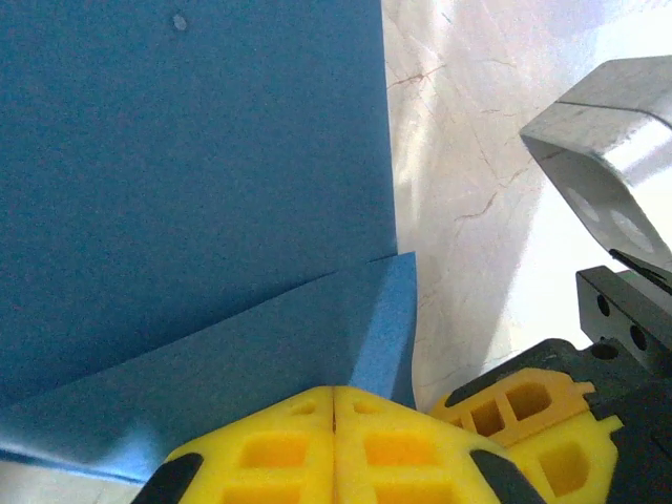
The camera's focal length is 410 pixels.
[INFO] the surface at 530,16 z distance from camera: 159 millimetres
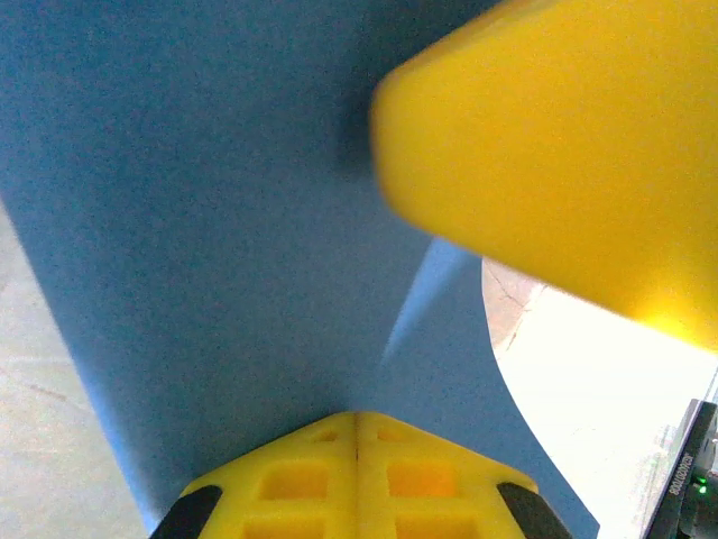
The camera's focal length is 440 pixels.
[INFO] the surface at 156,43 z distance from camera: 58 millimetres
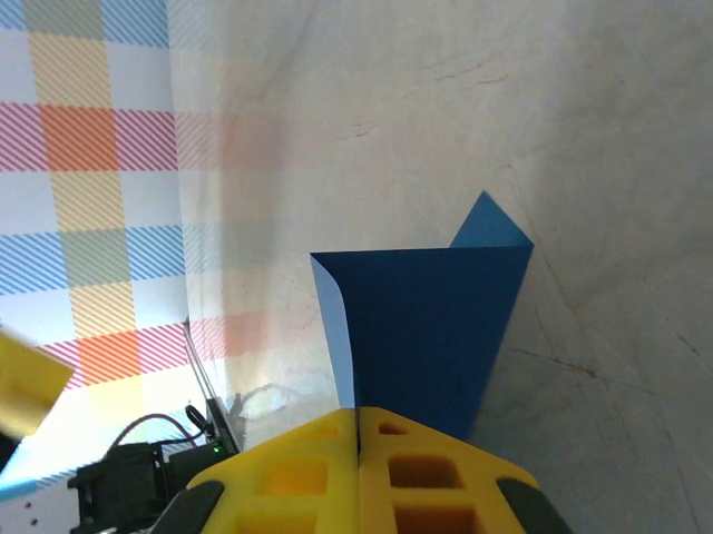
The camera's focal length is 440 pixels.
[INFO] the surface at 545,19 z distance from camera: 106 millimetres
